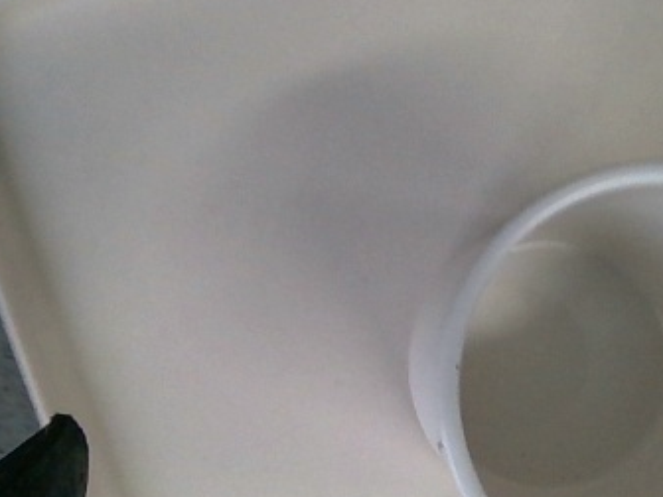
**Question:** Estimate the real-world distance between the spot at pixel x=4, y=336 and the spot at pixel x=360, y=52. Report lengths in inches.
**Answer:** 5.5 in

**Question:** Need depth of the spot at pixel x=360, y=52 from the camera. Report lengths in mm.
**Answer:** 247 mm

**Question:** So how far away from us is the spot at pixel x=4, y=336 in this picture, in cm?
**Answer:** 23.6 cm

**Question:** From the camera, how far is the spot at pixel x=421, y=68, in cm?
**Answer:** 24.6 cm

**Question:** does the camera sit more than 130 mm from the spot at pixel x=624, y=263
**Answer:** yes

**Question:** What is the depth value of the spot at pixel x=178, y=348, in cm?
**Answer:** 23.6 cm

